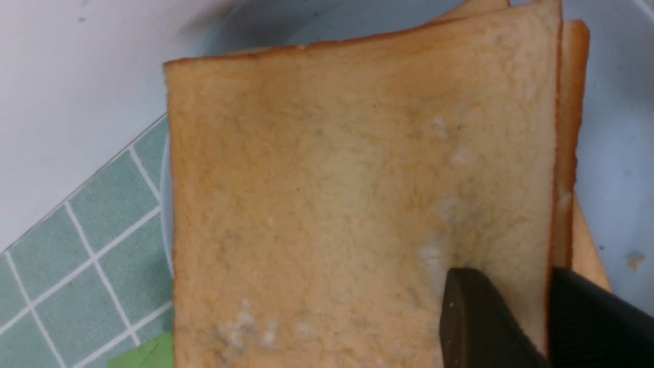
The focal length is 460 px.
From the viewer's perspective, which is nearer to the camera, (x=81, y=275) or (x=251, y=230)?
(x=251, y=230)

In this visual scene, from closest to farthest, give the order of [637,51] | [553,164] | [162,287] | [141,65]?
[553,164] < [637,51] < [141,65] < [162,287]

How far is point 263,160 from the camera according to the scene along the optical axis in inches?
5.26

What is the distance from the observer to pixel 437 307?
0.119 metres

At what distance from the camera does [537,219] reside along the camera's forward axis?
11.1 centimetres

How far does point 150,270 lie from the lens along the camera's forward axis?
0.220 metres

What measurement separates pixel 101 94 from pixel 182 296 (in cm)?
9.3

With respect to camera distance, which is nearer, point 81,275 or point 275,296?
point 275,296

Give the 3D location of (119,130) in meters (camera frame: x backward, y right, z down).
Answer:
(-0.208, -0.095, -0.027)

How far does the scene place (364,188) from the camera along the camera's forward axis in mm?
126

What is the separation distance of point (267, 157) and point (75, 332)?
171mm

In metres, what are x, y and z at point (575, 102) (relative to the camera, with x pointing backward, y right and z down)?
(-0.115, 0.061, -0.022)

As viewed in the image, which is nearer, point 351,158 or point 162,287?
point 351,158

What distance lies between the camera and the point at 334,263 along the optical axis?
0.129 metres

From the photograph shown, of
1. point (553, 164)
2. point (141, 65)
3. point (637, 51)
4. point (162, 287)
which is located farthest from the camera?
point (162, 287)

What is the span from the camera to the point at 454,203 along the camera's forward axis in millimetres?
118

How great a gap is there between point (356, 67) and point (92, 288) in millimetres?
184

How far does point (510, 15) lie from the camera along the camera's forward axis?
112 millimetres

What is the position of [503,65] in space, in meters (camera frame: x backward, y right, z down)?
(-0.114, 0.042, -0.030)

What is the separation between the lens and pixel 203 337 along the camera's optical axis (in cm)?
13.4

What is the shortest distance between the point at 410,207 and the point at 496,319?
0.037 m

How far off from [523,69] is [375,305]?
7.1cm

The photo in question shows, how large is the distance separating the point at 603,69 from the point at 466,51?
5.9 cm
